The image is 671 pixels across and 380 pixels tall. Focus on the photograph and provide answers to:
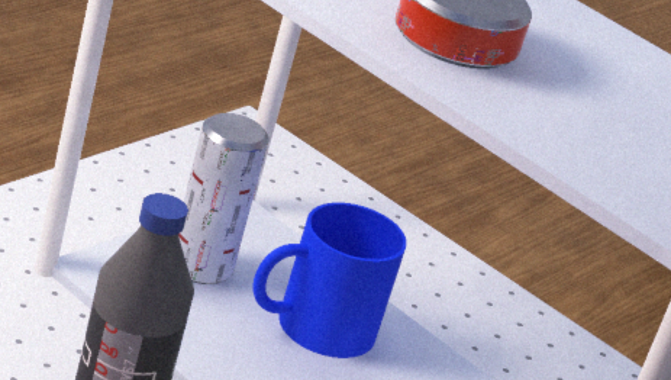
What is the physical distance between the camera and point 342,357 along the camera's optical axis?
4.658 feet

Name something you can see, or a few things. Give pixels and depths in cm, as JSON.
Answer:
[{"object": "mug", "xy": [336, 283], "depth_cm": 138.3}, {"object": "bottle", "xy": [131, 345], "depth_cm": 119.1}, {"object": "can", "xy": [221, 195], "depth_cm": 140.9}]

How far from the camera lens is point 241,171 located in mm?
1400

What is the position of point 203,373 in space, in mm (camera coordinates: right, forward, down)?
(-99, 1358, 137)

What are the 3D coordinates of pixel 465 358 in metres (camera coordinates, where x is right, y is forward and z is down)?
(0.104, 1.462, 0.135)

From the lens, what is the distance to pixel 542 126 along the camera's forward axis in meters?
1.13

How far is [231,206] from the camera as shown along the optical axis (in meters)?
1.42

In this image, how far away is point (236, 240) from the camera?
1443mm

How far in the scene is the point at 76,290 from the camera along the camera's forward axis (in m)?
1.41

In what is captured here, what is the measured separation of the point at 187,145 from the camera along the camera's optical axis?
165.6 centimetres

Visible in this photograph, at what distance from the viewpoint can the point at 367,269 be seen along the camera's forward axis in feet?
4.52
